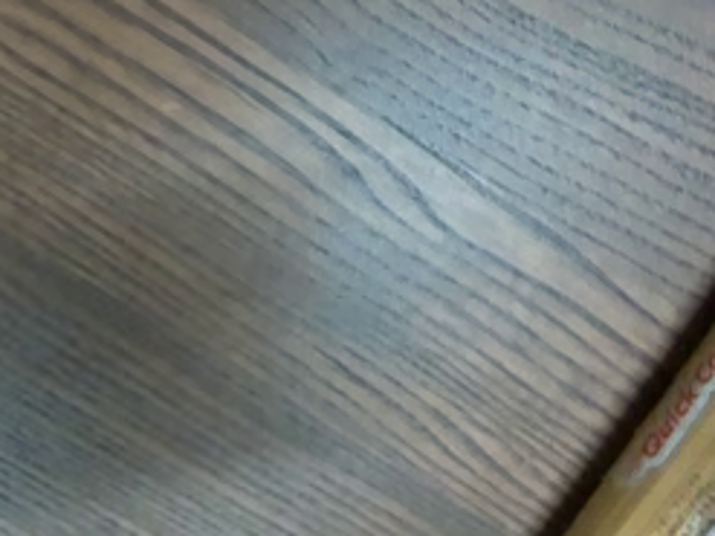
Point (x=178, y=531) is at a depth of 24cm.
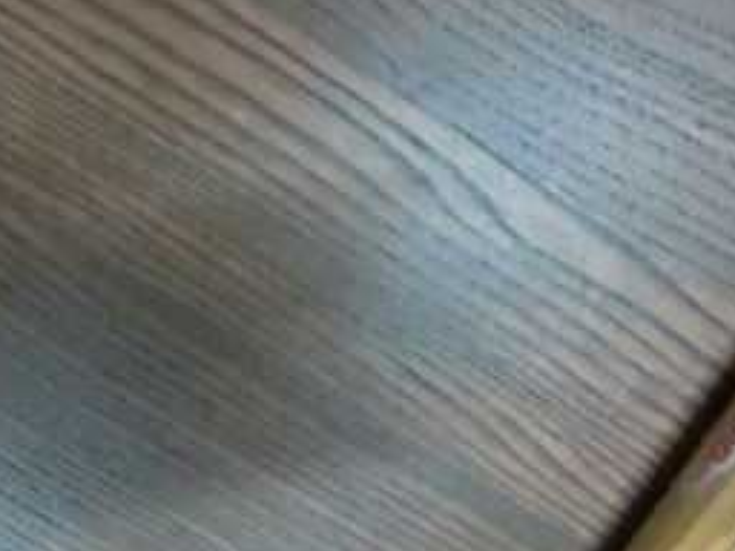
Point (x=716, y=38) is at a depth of 24cm.
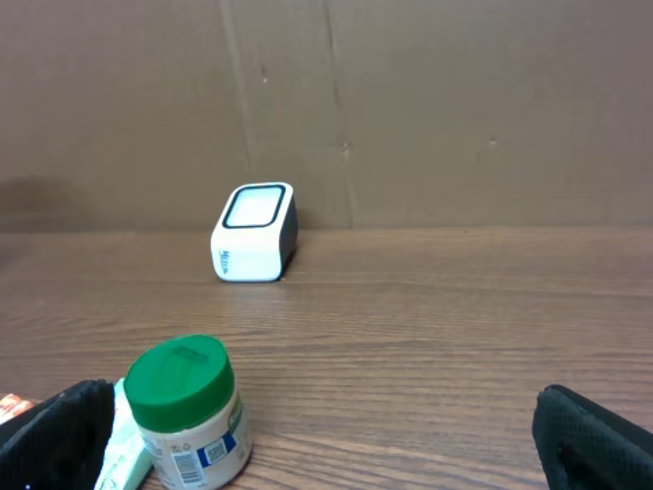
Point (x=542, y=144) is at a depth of 54cm.
